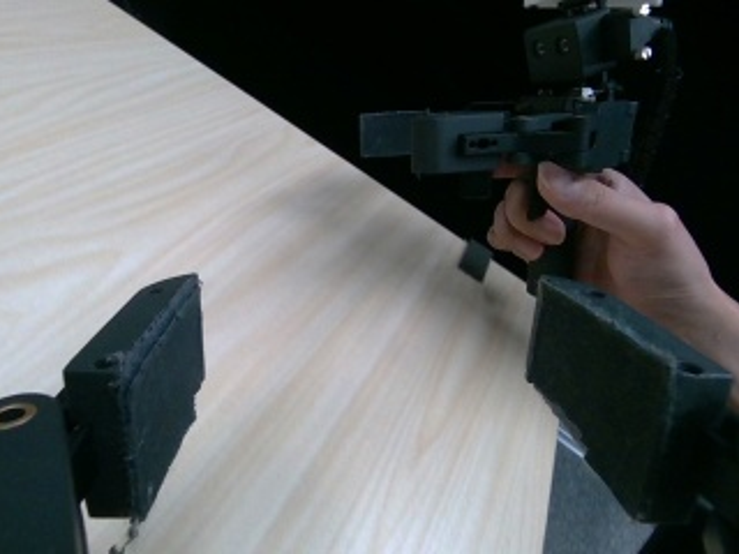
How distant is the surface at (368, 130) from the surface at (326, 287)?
About 91 millimeters.
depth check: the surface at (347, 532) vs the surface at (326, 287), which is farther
The surface at (326, 287).
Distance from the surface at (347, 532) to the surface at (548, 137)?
About 180 millimeters.
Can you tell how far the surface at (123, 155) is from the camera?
About 282 millimeters.
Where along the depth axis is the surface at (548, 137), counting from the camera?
About 220 millimeters.
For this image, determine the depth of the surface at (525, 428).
About 277 millimeters.
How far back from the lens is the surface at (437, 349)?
About 289 millimeters.
